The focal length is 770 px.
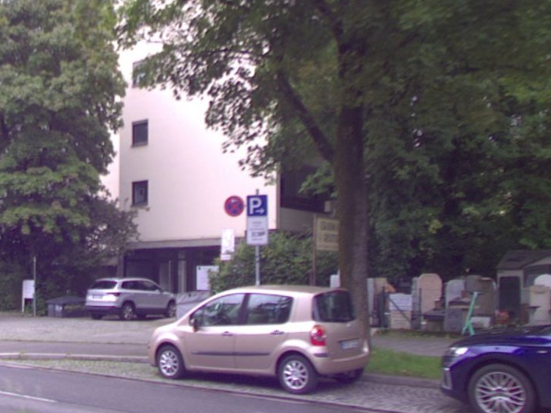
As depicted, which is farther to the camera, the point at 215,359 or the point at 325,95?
the point at 325,95

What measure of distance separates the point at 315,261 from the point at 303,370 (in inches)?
460

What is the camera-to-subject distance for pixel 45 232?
3073cm

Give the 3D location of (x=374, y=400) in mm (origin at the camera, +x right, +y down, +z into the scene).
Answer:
(1300, 2560, 10839)

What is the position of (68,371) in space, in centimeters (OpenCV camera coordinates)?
(-359, 280, 1296)

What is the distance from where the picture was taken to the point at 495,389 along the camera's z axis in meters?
10.3

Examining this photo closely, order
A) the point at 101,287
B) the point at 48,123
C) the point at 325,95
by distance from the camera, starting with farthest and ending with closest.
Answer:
the point at 48,123
the point at 101,287
the point at 325,95

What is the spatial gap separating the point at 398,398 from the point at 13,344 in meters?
9.95

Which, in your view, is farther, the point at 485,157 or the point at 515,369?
the point at 485,157

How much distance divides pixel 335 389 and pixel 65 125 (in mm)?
24389

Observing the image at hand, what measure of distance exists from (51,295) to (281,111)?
16001 millimetres

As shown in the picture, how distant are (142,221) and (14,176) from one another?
345 inches

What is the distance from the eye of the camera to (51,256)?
100ft

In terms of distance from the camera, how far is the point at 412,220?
23.9m

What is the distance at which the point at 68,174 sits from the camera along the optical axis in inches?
1181

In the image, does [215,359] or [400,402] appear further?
[215,359]

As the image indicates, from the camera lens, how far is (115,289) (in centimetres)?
2757

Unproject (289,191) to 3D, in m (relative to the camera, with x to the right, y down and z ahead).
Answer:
(0.52, -0.63, 36.18)

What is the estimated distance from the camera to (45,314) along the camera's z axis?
2895 centimetres

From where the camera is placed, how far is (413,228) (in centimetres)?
2467

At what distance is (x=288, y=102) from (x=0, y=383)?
7.73m

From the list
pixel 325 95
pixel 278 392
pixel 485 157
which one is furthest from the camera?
pixel 485 157

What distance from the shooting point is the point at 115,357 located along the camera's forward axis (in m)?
15.2
